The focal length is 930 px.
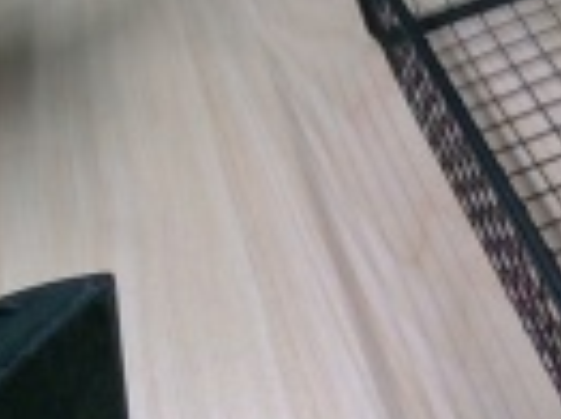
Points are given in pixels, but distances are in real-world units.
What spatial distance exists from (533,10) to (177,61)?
150 millimetres

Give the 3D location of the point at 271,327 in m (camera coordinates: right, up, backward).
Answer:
(-0.001, -0.036, -0.288)

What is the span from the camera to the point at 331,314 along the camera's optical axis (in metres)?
0.283

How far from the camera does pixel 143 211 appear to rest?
346mm

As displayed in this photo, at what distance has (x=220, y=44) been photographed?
0.407 meters

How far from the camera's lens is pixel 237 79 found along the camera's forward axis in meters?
0.385

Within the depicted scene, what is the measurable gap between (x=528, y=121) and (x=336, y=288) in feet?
0.298

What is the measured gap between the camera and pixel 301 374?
27.2 centimetres

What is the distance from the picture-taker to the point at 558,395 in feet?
0.777

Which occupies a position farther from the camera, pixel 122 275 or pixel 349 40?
pixel 349 40

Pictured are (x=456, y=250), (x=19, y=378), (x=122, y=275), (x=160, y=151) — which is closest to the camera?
(x=19, y=378)

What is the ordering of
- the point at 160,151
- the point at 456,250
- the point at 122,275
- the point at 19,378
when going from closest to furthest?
the point at 19,378 < the point at 456,250 < the point at 122,275 < the point at 160,151

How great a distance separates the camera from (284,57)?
0.387 metres

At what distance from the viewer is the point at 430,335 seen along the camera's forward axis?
0.868 ft

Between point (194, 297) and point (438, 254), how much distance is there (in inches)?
3.11

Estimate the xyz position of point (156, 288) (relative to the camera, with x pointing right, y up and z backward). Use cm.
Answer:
(-3.8, -2.6, -31.6)

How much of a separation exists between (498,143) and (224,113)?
113 mm

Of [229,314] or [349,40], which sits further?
[349,40]

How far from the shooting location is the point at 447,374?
25.4 cm

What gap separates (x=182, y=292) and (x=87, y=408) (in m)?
0.223

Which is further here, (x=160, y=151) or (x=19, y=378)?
(x=160, y=151)

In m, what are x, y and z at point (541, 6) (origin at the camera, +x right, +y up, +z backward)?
(0.103, 0.081, -0.359)

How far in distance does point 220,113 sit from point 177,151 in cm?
2.4
